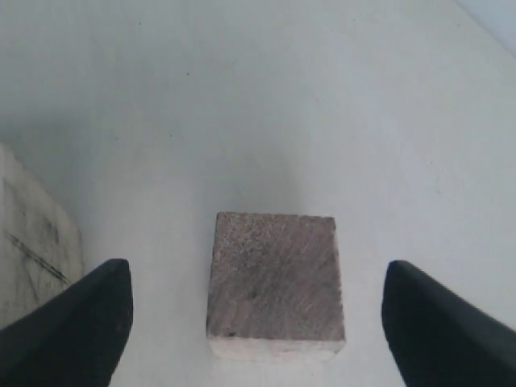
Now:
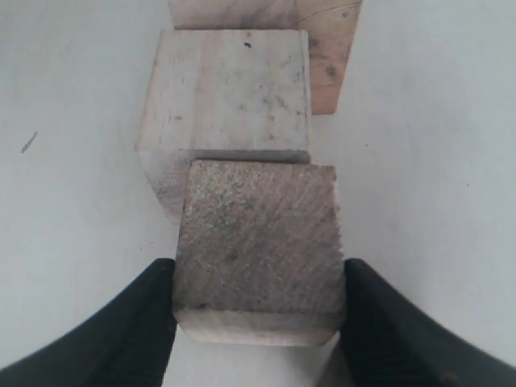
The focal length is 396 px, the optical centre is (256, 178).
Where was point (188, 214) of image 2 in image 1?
moved
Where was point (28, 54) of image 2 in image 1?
out of view
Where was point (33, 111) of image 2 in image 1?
out of view
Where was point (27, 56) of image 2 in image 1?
out of view
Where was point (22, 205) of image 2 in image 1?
out of view
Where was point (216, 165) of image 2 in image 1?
moved
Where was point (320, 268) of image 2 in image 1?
moved
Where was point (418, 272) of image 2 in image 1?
out of view
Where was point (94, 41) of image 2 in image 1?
out of view
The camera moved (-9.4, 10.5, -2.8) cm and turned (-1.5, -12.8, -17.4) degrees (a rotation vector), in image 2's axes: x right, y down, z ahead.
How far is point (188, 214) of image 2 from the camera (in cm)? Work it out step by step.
Match in image 1: it moved, so can't triangulate
Estimated depth ~ 11.5 cm
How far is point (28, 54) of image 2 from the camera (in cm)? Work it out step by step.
Match in image 1: out of view, so can't triangulate
Estimated depth ~ 25.3 cm
